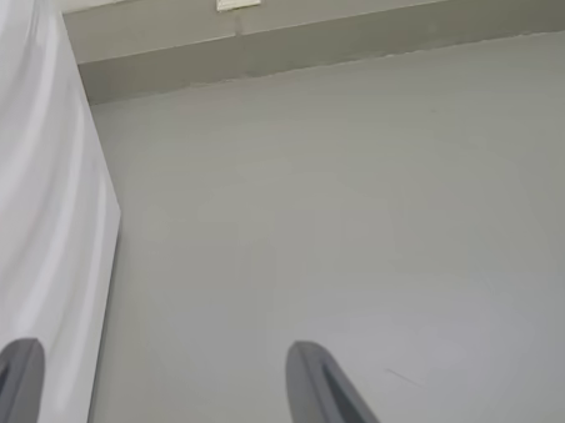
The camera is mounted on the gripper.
> Say the depth of the surface at [250, 382]. Measure in cm. Answer in JSON.
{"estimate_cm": 57.6}
> hey which is further back, the surface at [235, 353] or the surface at [176, 246]
Answer in JSON.
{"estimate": "surface at [176, 246]"}
> From where this photo was taken, how far away is the surface at [399, 174] (cm)? Answer in JSON.
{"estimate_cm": 82.3}
> i need the depth for the surface at [244, 179]
Measure in cm. Answer in JSON.
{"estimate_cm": 85.0}
> Guess how far the surface at [308, 39] is from the lens. Measure in cm. Answer in JSON.
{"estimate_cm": 103.1}
> Please verify whether the lens is less than 200 cm from the surface at [450, 179]. Answer in JSON.
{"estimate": true}
